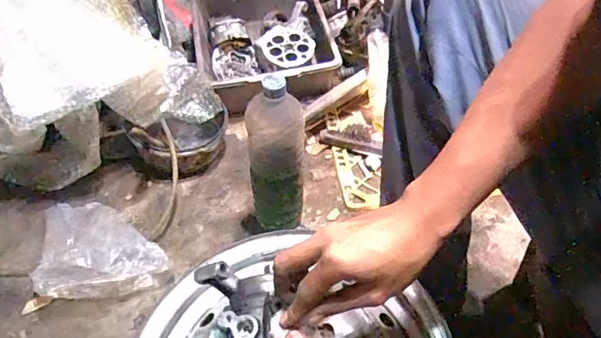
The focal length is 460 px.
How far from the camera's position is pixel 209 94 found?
94.1cm

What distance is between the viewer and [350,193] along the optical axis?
869mm

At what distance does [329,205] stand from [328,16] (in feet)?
1.833

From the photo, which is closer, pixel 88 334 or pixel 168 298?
pixel 168 298

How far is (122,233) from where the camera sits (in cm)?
78.7

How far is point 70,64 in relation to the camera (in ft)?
2.502

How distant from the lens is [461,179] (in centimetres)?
37.2

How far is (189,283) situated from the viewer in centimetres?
58.0

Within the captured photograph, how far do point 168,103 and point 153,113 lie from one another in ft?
0.108

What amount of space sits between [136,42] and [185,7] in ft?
1.137

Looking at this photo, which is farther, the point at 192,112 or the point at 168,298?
the point at 192,112

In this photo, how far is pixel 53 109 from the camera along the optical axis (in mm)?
737

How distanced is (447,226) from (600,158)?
0.508ft

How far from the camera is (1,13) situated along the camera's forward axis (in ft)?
2.401

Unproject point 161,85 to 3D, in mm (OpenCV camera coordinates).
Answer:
(-255, -154, 870)

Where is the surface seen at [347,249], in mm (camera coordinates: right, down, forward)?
(37, 63, 364)

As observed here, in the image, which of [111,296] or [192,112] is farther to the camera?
[192,112]

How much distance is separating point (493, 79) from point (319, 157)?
59.4cm

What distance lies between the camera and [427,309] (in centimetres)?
54.0

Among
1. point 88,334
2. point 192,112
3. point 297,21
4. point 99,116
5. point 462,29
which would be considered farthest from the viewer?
point 297,21

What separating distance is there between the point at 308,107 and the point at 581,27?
0.651 metres

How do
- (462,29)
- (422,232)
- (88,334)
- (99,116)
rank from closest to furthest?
1. (422,232)
2. (462,29)
3. (88,334)
4. (99,116)

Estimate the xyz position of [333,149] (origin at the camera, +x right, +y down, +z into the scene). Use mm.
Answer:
(70, -42, 970)
